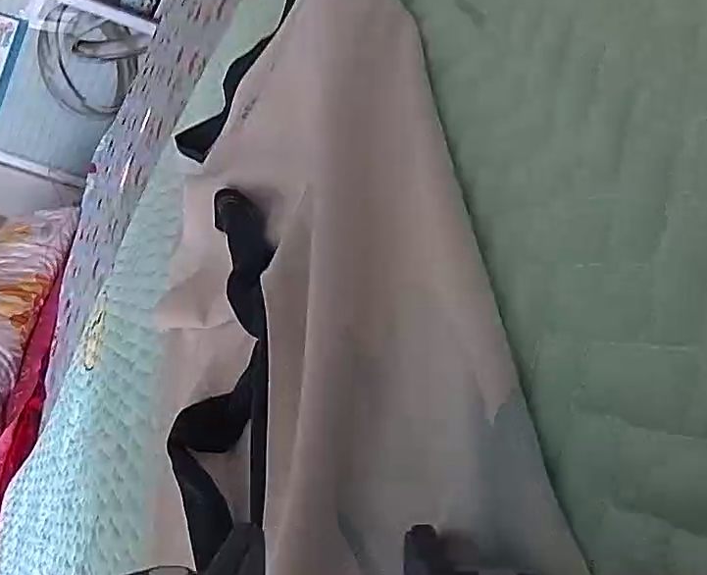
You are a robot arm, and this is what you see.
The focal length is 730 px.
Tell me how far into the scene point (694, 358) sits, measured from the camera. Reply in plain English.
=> Point (694, 358) sits about 11.5 cm away.
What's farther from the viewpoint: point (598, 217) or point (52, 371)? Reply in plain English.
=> Point (52, 371), I'd say.
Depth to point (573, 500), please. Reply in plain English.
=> Estimated at 12.7 cm.
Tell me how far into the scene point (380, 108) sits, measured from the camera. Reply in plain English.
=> 23.9 cm.
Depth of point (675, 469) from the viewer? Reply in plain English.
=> Close to 11.1 cm.
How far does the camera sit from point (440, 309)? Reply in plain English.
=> It's 16.5 cm away.
